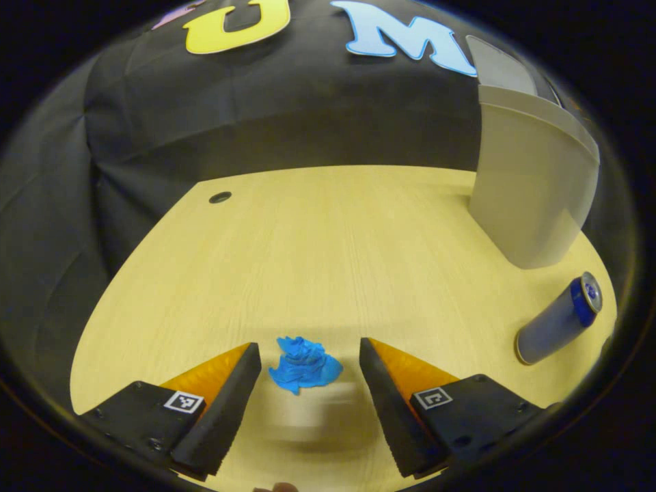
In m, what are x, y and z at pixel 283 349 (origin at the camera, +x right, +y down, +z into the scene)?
(-0.036, 0.100, 0.164)

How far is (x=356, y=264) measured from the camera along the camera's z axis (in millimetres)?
248

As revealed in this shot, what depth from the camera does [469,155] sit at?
1.420ft

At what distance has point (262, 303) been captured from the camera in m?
0.210

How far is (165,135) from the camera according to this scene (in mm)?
398

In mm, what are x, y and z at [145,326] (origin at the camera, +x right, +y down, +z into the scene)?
(-214, 110, 175)

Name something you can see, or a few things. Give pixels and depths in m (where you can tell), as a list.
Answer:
- pop can (558, 319)
- wooden desk (307, 260): 0.260 m

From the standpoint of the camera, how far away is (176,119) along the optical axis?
0.367m

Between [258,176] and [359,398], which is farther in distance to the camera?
[258,176]

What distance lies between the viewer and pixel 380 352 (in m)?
0.118

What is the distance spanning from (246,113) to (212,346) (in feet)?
1.678

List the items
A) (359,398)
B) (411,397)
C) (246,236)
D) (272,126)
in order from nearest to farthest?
(411,397)
(359,398)
(246,236)
(272,126)

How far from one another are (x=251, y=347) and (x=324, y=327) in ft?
0.257

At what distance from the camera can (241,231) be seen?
31.4 centimetres

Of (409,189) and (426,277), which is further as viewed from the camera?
(409,189)

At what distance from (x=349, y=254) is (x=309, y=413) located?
0.199m

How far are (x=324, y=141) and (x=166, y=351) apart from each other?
20.64 inches

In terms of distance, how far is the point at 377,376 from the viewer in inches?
3.92
